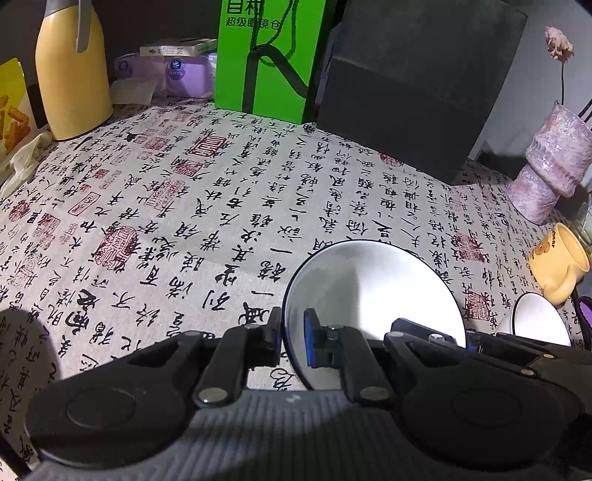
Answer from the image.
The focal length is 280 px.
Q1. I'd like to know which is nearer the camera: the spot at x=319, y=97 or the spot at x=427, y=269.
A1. The spot at x=427, y=269.

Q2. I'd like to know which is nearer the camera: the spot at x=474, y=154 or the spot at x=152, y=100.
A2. The spot at x=152, y=100.

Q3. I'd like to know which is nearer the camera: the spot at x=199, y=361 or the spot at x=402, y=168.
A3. The spot at x=199, y=361.

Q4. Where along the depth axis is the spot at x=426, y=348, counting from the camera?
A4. About 82 millimeters.

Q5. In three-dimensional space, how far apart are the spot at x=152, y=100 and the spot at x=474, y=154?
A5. About 1584 millimeters.

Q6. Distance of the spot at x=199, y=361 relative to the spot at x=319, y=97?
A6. About 511 millimeters.

